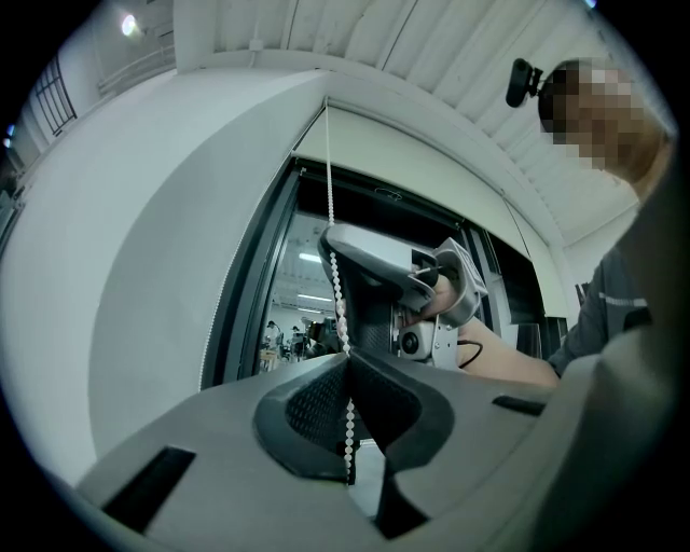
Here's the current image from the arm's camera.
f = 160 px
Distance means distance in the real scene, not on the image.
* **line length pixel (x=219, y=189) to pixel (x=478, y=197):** 49 in
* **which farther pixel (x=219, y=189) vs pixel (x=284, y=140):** Pixel (x=284, y=140)
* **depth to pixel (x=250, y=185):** 13 in
